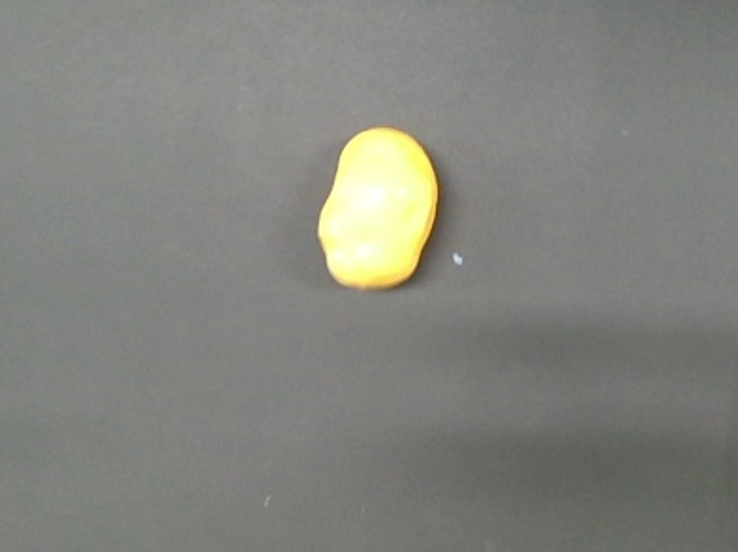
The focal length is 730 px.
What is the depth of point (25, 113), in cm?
44.5
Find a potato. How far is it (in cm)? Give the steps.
Position in the image: (380, 209)
Edge pixels: (354, 288), (406, 133)
Span in the image = √((406 - 354)² + (288 - 133)²) = 163 px
True span ≈ 9.3 cm
Distance = focal length · true span / span in the image = 730 · 9.3 / 163 = 41.7 cm
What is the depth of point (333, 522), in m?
0.504
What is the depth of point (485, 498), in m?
0.497
